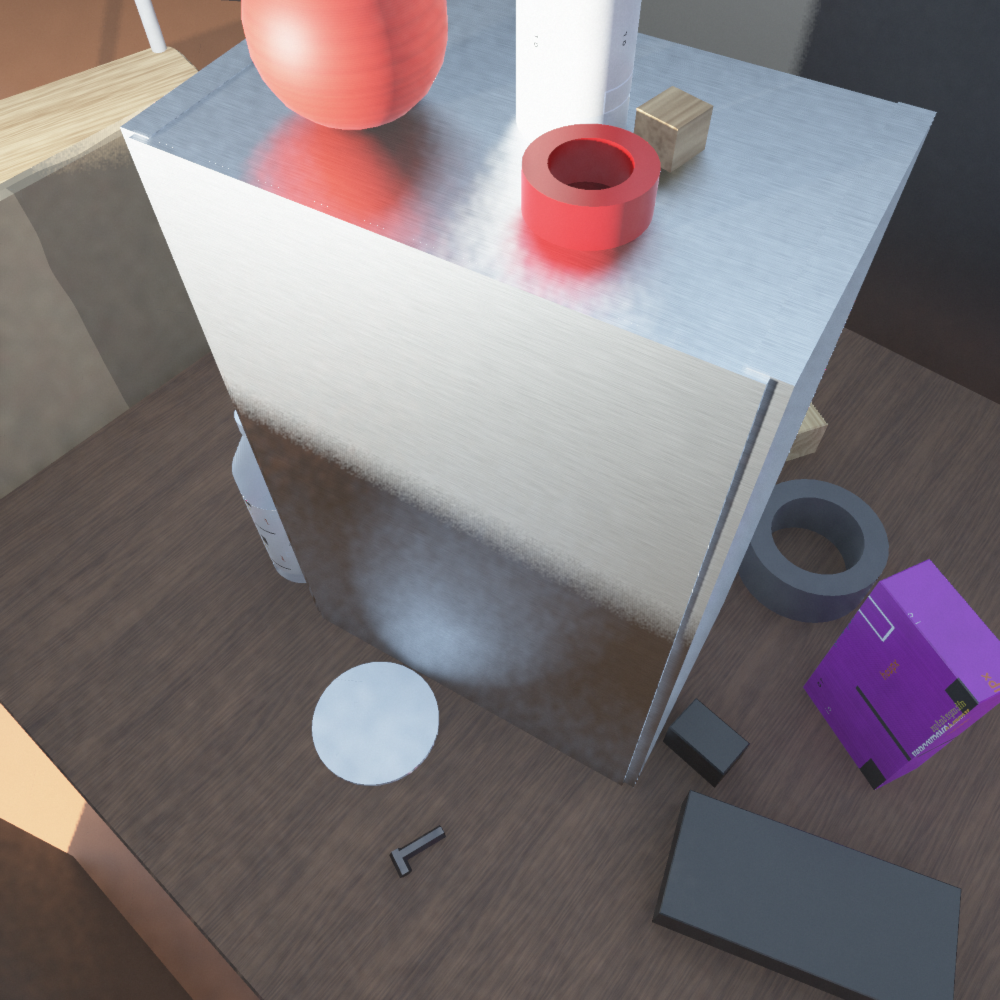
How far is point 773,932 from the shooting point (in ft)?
1.82

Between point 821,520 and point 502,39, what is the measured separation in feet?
1.67

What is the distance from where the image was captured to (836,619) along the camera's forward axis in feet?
2.37

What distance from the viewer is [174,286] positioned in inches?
33.18

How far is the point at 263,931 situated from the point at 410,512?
1.083 feet

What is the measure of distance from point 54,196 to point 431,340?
1.691 ft

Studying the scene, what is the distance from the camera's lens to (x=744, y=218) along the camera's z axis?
1.066 ft

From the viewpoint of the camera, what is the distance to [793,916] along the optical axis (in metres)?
0.56

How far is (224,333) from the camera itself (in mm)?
444

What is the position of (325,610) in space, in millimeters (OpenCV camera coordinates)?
(-144, 91, 708)

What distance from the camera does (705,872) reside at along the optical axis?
1.887 ft

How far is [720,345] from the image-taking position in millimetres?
287

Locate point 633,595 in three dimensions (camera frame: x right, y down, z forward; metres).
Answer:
(0.066, 0.047, 0.423)

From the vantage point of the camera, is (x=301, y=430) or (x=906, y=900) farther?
(x=906, y=900)

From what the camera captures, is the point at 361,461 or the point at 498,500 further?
the point at 361,461

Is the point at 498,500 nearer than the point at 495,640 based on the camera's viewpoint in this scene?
Yes

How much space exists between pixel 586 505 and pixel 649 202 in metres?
0.13

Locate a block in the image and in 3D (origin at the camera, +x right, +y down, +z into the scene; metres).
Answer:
(705, 742), at (0.151, 0.178, 0.629)
